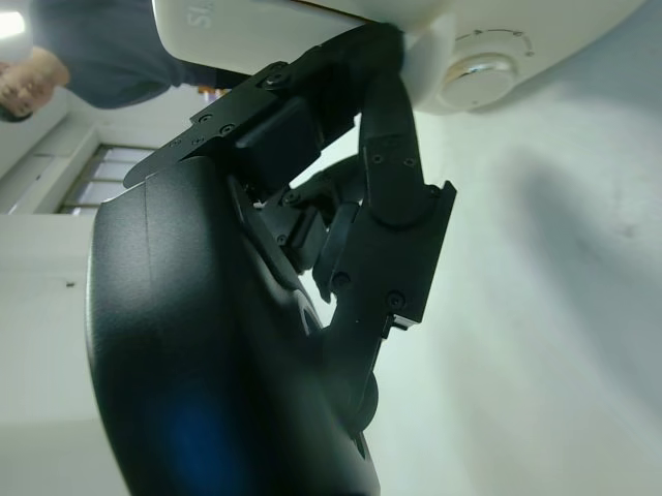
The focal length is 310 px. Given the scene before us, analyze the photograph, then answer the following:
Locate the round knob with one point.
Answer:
(479,72)

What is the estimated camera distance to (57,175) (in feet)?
9.687

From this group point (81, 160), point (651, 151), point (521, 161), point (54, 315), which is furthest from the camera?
point (81, 160)

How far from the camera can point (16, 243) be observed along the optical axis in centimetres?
242.7

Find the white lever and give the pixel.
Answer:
(430, 47)

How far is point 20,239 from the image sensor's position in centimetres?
245.8

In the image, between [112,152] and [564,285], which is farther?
[112,152]

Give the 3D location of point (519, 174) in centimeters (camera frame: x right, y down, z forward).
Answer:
(7.8, -2.6, 12.2)

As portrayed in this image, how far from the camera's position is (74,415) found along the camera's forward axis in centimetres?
166.6

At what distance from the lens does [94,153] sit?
346.2cm

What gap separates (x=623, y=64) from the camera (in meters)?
0.089

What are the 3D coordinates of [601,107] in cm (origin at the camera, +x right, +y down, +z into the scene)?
(8.8, -4.2, 9.5)

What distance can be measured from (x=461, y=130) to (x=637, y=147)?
7.3cm

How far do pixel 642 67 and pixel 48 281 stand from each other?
3086 millimetres

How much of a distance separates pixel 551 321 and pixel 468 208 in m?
0.059

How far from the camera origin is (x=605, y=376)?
9.5 centimetres

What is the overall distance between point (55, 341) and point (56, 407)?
45.7cm

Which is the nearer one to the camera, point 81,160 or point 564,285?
point 564,285

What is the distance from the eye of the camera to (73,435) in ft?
5.186
